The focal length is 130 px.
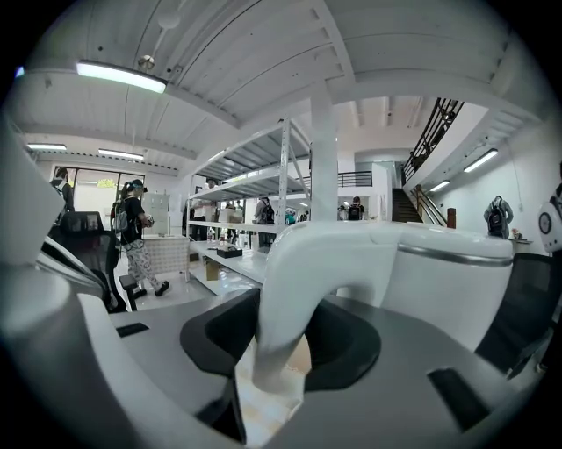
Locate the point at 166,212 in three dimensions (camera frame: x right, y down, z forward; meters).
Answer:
(-3.811, -0.425, 3.544)

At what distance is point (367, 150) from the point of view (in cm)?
556.9

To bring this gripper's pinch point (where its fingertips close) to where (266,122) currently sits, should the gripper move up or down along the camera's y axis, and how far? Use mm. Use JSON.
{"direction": "up", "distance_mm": 1669}

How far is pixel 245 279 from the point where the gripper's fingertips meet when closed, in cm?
200.6

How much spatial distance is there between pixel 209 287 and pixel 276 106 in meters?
2.676

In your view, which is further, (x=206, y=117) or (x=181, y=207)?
(x=181, y=207)

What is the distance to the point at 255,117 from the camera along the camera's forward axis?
1747 millimetres

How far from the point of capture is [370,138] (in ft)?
17.303

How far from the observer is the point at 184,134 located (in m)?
2.136

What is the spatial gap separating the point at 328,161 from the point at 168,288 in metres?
2.693

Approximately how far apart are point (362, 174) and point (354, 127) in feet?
8.494

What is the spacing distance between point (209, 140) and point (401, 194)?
6724 millimetres

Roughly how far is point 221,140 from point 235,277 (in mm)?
2662

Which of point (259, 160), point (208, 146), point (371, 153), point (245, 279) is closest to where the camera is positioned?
point (259, 160)

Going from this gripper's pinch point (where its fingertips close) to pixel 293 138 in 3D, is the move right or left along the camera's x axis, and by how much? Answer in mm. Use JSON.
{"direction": "right", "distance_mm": 112}

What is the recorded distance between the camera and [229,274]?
6.578 feet

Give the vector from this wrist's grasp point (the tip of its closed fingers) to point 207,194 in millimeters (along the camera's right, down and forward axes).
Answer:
(-1006, -479, 1534)

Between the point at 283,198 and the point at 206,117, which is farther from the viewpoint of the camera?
the point at 206,117

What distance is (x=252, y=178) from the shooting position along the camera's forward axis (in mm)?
1064

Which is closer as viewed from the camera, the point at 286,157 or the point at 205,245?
the point at 286,157

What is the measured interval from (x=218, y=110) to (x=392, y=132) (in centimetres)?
767.7

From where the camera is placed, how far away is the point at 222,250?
4.638ft

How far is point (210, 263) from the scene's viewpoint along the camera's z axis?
5.420 feet

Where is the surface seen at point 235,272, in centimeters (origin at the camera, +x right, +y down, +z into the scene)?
(-78.1, 78.4, 209.1)

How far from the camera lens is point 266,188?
4.778 ft

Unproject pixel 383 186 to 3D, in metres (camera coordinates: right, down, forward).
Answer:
(2.395, -0.934, 2.650)

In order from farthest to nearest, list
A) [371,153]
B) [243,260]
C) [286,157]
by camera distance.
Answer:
[371,153], [243,260], [286,157]
